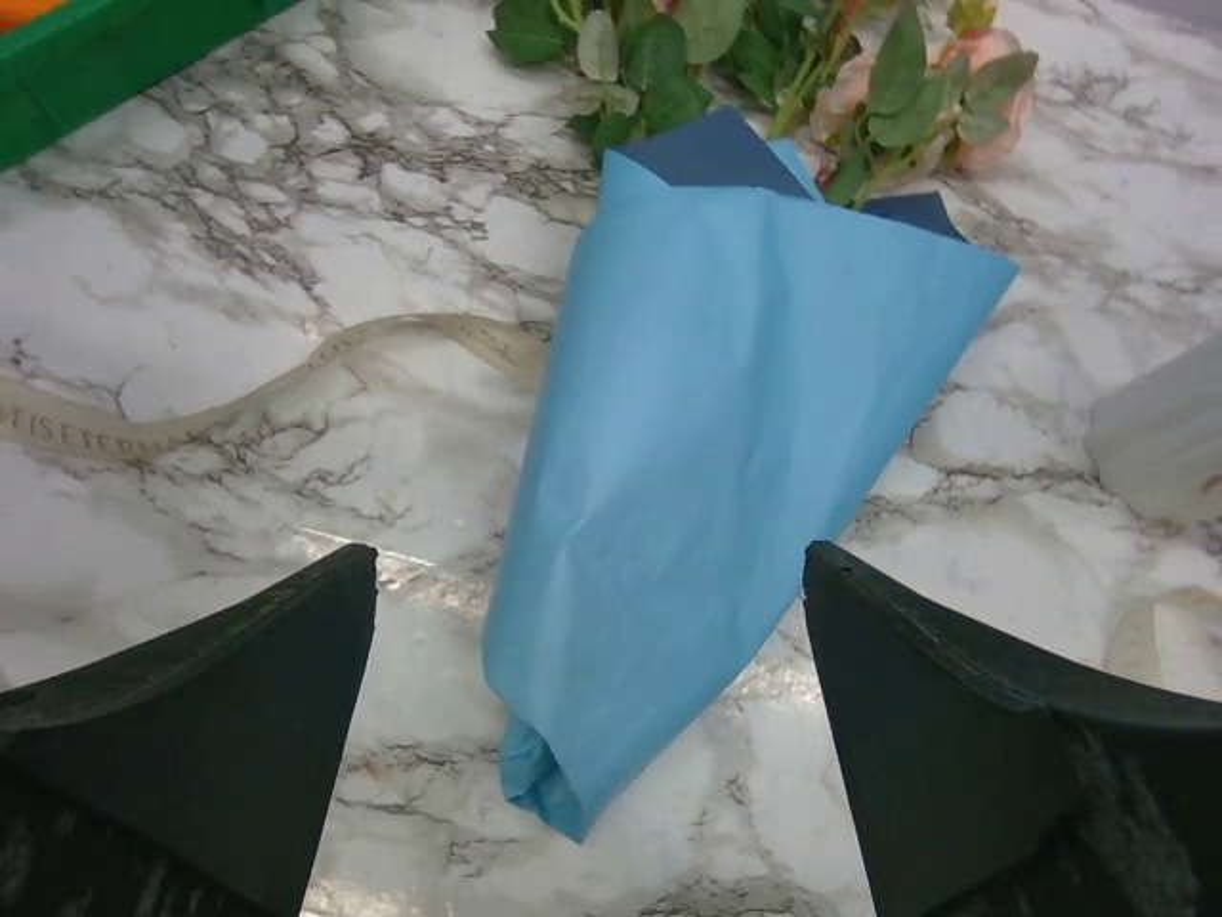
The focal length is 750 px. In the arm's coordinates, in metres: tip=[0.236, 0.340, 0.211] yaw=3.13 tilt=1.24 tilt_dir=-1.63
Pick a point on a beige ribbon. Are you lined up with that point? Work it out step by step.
Beige ribbon: pixel (44, 421)
Where the gripper would land, going straight down: (557, 638)
Error right in the image ≈ -0.229 m
Error up in the image ≈ 0.104 m
Image right, in the arm's axes = (cos(yaw), sin(yaw)) = (cos(3.13), sin(3.13)) = (-1.000, 0.012)
Image up, in the arm's axes = (-sin(yaw), cos(yaw)) = (-0.012, -1.000)
Move = error right × image right + error up × image up = -0.229 × (-1.000, 0.012) + 0.104 × (-0.012, -1.000) = (0.228, -0.107) m
Target = tip + move = (0.236, 0.340) + (0.228, -0.107) = (0.464, 0.233) m
Distance to move = √(0.228² + (-0.107)²) = 0.252 m
Lined up (within 0.02 m)? 0.252 ≥ 0.02, so no
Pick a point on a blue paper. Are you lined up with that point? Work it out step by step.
Blue paper: pixel (757, 339)
Where the gripper would land, going straight down: (557, 638)
Error right in the image ≈ 0.084 m
Error up in the image ≈ 0.128 m
Image right, in the arm's axes = (cos(yaw), sin(yaw)) = (cos(3.13), sin(3.13)) = (-1.000, 0.012)
Image up, in the arm's axes = (-sin(yaw), cos(yaw)) = (-0.012, -1.000)
Move = error right × image right + error up × image up = 0.084 × (-1.000, 0.012) + 0.128 × (-0.012, -1.000) = (-0.086, -0.127) m
Target = tip + move = (0.236, 0.340) + (-0.086, -0.127) = (0.150, 0.213) m
Distance to move = √((-0.086)² + (-0.127)²) = 0.153 m
Lined up (within 0.02 m)? 0.153 ≥ 0.02, so no
